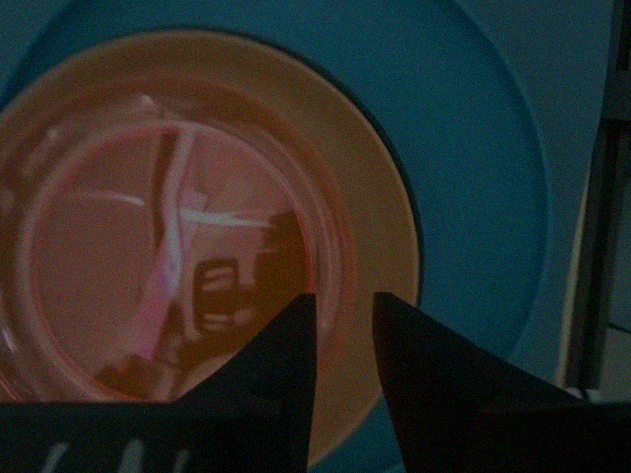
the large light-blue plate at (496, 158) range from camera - 7.8 inches
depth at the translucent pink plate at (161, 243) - 6.8 inches
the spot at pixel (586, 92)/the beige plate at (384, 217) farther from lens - the spot at pixel (586, 92)
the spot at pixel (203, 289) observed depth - 6.8 inches
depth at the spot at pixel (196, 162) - 6.9 inches
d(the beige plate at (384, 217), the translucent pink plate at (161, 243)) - 3.6 inches
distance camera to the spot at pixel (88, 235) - 6.9 inches
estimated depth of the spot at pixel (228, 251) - 6.9 inches
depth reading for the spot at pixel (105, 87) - 6.8 inches
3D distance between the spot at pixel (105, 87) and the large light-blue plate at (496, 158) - 6.8 inches
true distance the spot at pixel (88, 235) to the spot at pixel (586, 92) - 9.5 inches
